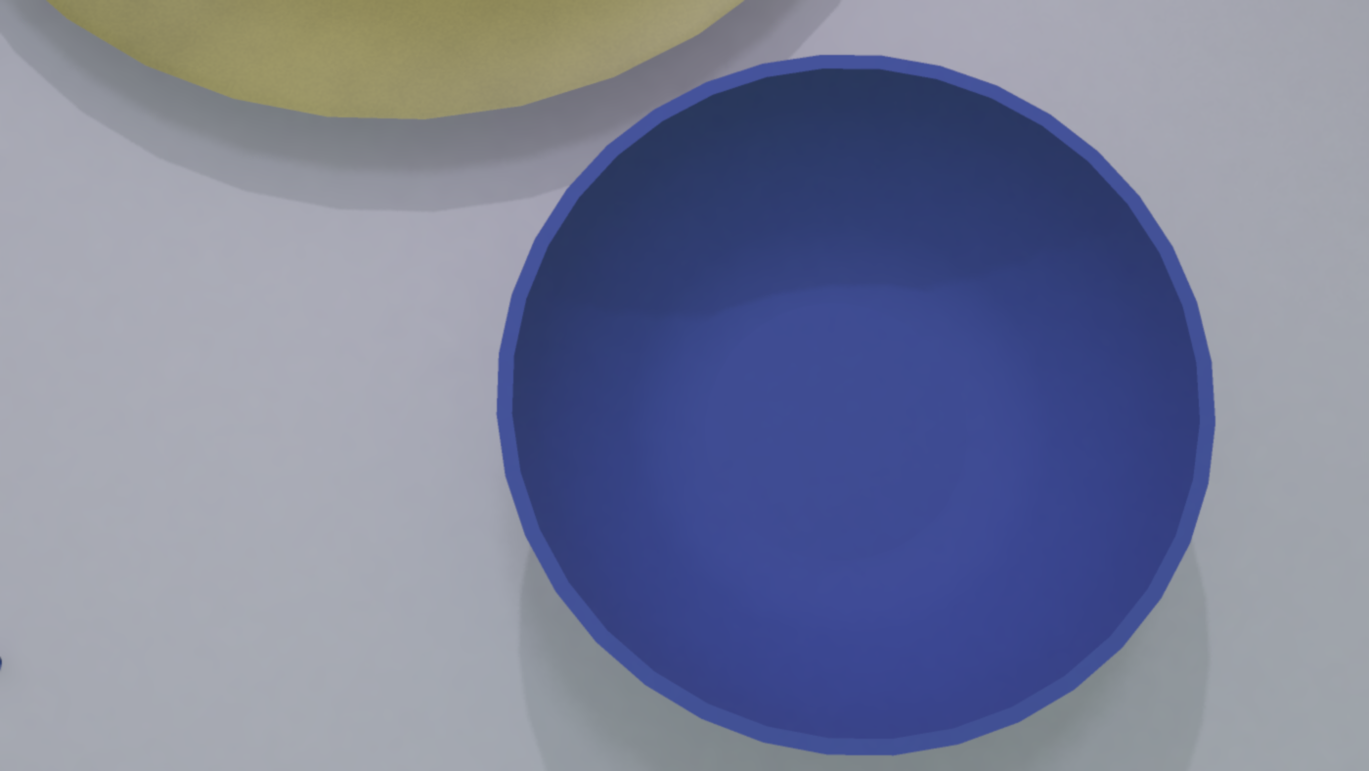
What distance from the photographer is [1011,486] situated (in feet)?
1.164

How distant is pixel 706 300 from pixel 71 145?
0.487 feet

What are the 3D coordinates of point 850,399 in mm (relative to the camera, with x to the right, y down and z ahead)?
(36, 3, 361)

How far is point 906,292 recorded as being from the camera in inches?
14.42

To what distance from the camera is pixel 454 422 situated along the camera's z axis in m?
0.364

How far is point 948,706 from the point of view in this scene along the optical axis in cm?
31.7

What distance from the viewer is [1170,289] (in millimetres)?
327

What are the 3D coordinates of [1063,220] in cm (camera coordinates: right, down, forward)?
(7.8, -3.4, 34.4)

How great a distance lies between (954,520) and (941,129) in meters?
0.082

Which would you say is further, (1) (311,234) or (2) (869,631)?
(1) (311,234)

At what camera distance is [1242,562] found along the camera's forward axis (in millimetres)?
358

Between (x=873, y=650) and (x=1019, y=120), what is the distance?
0.111 meters

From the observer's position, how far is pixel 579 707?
1.149ft

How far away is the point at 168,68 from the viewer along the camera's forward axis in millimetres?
363

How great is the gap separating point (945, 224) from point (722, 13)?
67 mm

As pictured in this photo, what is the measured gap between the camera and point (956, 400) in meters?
0.361

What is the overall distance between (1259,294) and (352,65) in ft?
0.678

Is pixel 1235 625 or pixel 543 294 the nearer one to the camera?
pixel 543 294

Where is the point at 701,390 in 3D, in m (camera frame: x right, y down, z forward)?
(0.004, 0.001, 0.361)

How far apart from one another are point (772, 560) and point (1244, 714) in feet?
0.341
